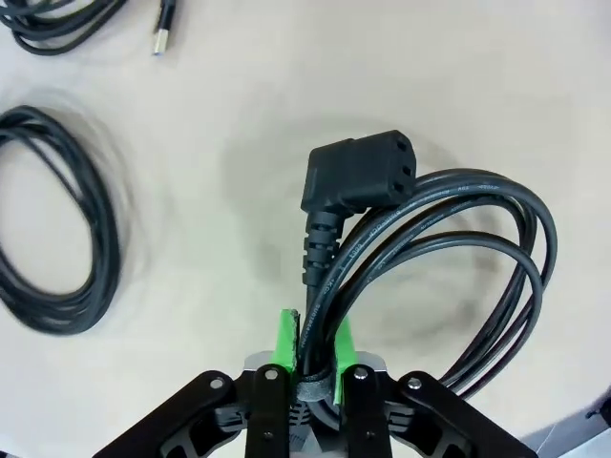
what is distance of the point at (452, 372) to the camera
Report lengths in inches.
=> 6.8 inches
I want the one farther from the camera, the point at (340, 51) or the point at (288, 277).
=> the point at (288, 277)
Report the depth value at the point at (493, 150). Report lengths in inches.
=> 6.4 inches
